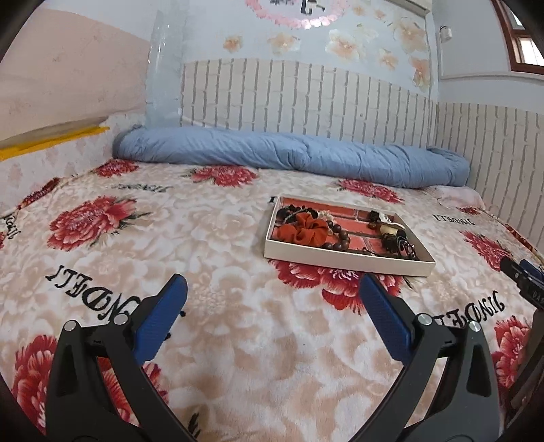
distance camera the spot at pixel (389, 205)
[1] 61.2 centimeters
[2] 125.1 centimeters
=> 1
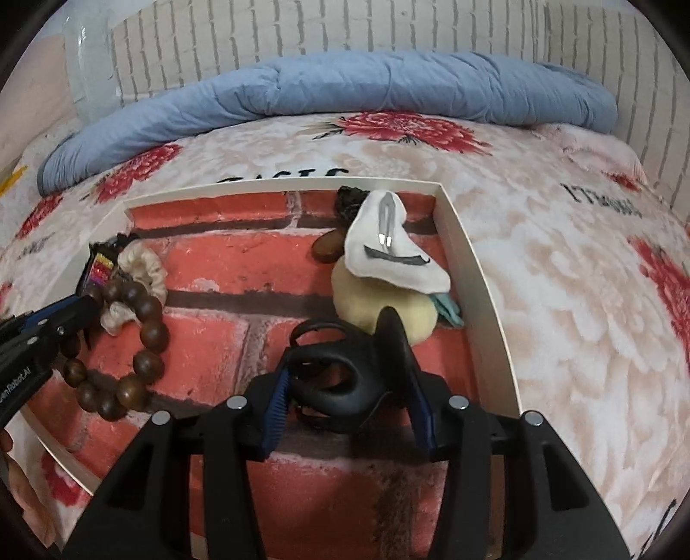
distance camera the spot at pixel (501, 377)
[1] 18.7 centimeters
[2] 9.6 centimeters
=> 2
